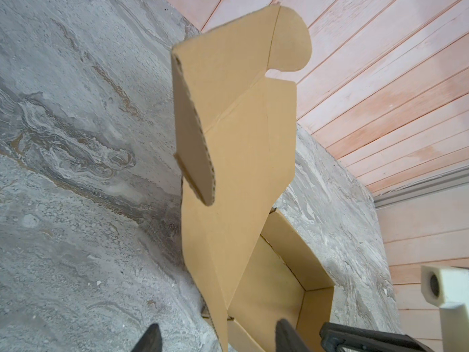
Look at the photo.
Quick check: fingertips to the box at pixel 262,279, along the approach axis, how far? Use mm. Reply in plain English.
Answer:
In the gripper's forward direction, the gap from the tips to the box at pixel 262,279 measures 175mm.
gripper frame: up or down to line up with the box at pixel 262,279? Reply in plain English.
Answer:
In the gripper frame, pointing straight at the box at pixel 262,279 requires the gripper to move down.
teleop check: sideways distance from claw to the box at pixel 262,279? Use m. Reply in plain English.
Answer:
The side-to-side move that centers the gripper on the box at pixel 262,279 is 0.060m to the right.
